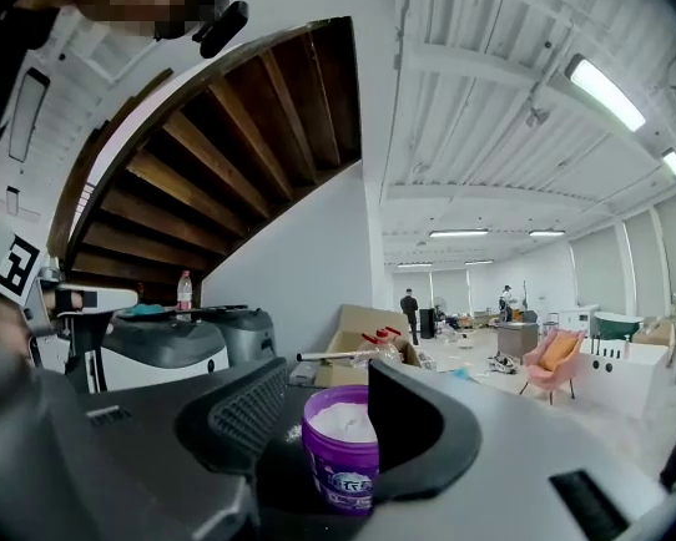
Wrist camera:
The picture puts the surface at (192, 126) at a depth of 0.67 m.
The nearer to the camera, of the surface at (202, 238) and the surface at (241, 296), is the surface at (202, 238).
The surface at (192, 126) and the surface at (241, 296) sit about 1.37 m from each other.
